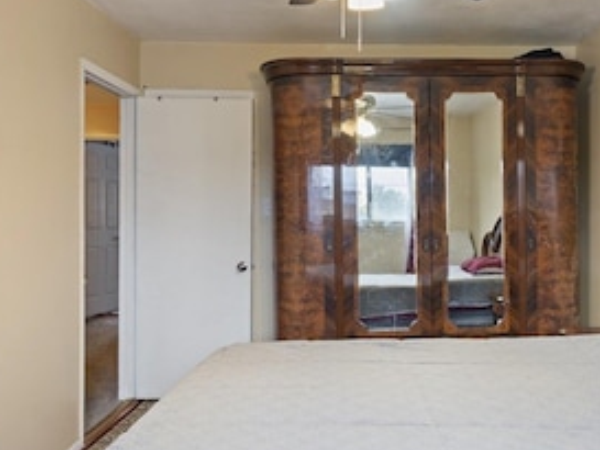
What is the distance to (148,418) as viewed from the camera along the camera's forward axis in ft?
5.20

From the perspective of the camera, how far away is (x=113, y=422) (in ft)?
12.6

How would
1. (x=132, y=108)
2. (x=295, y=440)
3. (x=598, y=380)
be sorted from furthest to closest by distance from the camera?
(x=132, y=108) → (x=598, y=380) → (x=295, y=440)

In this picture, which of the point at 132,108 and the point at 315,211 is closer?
the point at 315,211

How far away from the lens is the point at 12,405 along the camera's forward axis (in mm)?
2764

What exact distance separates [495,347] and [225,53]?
2776 mm

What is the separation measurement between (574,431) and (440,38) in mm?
2987

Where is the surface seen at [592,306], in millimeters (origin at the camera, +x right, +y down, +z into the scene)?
(1864, 517, 3570)

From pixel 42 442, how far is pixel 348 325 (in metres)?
1.59

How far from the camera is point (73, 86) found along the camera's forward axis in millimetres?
3276

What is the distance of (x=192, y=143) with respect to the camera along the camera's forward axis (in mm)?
4128

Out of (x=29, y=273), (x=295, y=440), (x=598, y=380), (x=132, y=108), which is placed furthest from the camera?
(x=132, y=108)

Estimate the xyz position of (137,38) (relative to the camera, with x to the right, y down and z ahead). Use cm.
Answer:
(-102, -122, 409)

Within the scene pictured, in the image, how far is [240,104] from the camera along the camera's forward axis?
4080 mm

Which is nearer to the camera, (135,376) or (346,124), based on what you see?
(346,124)

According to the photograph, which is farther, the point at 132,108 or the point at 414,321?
the point at 132,108

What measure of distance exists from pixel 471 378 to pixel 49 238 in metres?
2.15

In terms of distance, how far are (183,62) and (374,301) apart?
2.05 m

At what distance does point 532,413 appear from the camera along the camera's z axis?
1471 mm

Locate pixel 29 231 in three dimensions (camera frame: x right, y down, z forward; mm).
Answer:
(-1166, 27, 2882)

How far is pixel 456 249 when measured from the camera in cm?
349

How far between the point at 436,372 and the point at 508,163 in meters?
1.86

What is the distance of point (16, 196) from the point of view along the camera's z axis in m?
2.77
